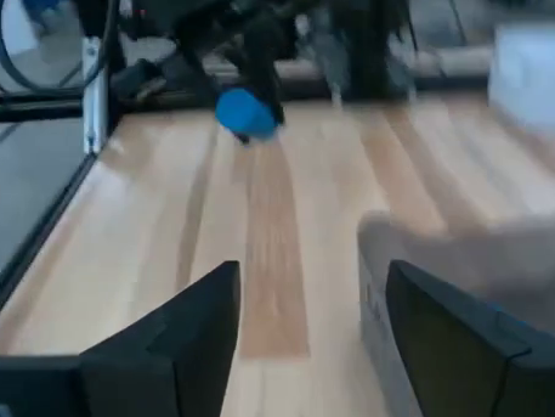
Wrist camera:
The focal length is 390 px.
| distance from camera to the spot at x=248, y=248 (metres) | 0.333 |
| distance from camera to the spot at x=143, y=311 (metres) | 0.293 |
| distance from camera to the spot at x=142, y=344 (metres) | 0.061 |
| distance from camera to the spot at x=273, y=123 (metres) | 0.328 |
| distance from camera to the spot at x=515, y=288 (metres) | 0.275 |
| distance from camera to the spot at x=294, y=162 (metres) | 0.429 |
